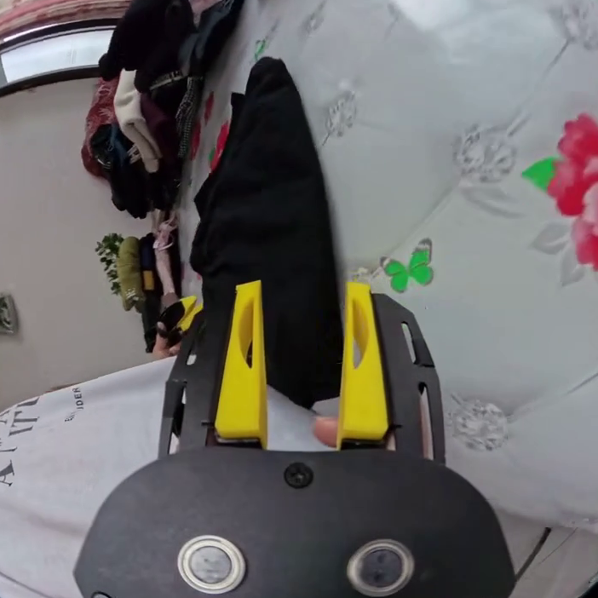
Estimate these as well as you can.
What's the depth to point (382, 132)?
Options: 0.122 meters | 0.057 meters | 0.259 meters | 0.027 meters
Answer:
0.122 meters
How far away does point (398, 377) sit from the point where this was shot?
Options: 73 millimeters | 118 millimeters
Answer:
73 millimeters
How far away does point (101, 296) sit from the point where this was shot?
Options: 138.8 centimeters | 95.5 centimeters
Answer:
138.8 centimeters
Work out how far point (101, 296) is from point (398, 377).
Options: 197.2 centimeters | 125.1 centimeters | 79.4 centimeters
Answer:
197.2 centimeters
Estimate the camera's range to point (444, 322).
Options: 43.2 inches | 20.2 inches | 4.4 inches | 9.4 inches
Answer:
4.4 inches
